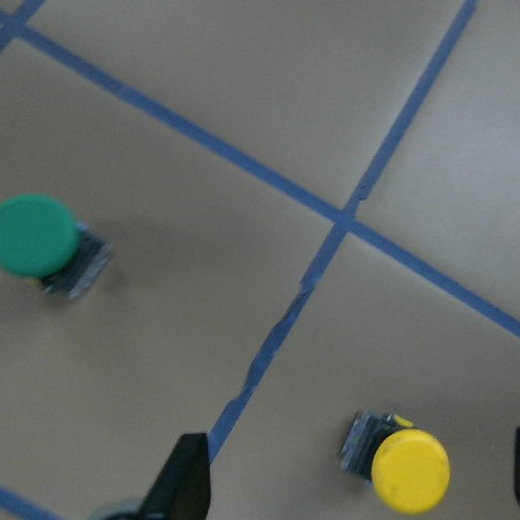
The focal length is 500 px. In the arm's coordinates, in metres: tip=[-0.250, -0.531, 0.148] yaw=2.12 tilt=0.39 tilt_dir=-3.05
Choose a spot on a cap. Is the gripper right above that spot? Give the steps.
Cap: at (411, 470)
Where the gripper would land: (298, 414)
Error right in the image ≈ 0.042 m
Error up in the image ≈ -0.022 m
Image right, in the arm's axes = (cos(yaw), sin(yaw)) = (cos(2.12), sin(2.12)) = (-0.522, 0.853)
Image up, in the arm's axes = (-sin(yaw), cos(yaw)) = (-0.853, -0.522)
Move = error right × image right + error up × image up = 0.042 × (-0.522, 0.853) + (-0.022) × (-0.853, -0.522) = (-0.003, 0.047) m
Goal = tip + move = (-0.250, -0.531) + (-0.003, 0.047) = (-0.253, -0.484) m
Length of the move = √((-0.003)² + 0.047²) = 0.047 m
Lined up (within 0.02 m)? 0.047 ≥ 0.02, so no
